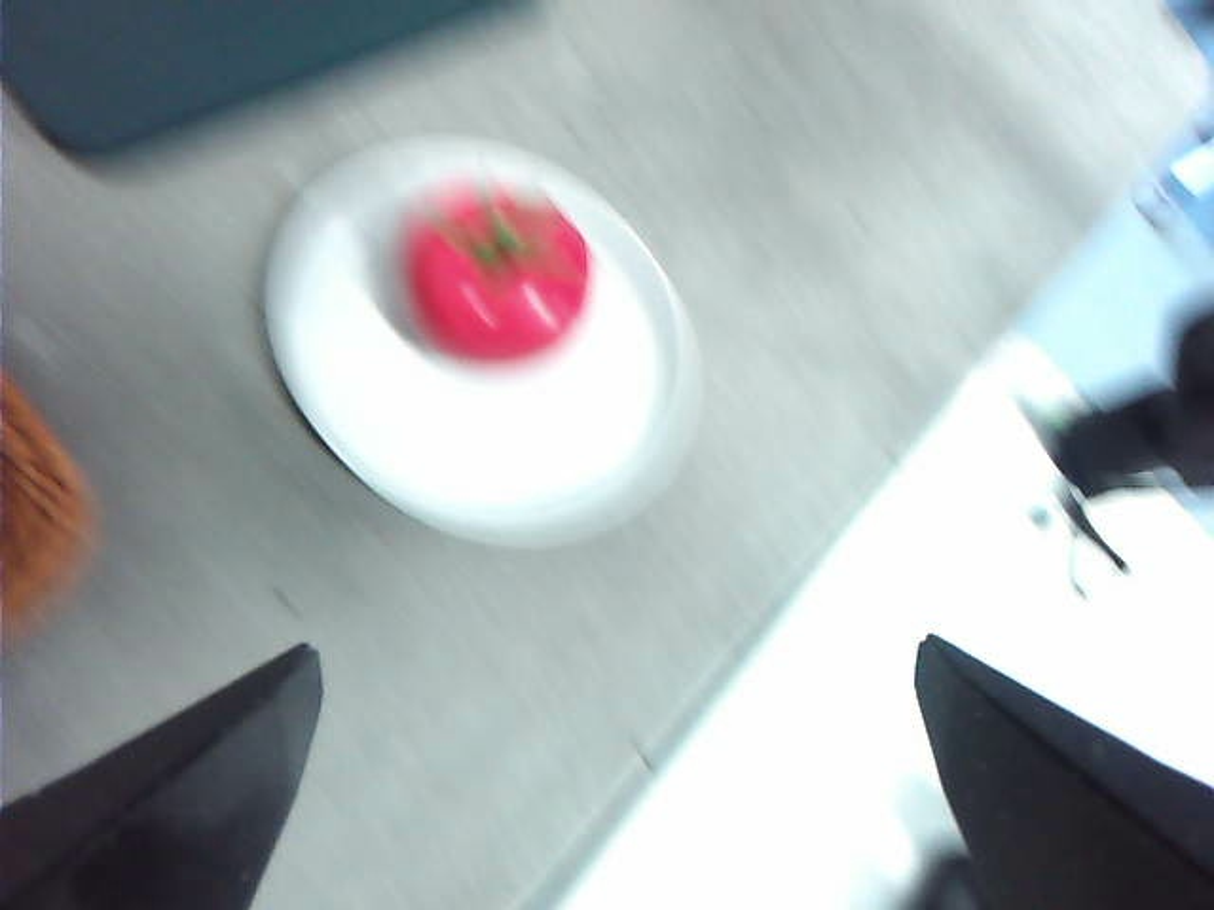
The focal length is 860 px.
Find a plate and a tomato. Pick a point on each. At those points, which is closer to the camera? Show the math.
Plate: pixel (541, 450), depth ≈ 39.0 cm
Tomato: pixel (496, 264), depth ≈ 34.8 cm
Compare the depths: 34.8 < 39.0
Closer to the camera: tomato
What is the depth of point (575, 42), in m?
0.48
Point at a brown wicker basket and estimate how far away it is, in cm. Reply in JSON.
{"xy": [44, 491], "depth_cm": 25.3}
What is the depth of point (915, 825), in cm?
41.4
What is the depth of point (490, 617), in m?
0.36
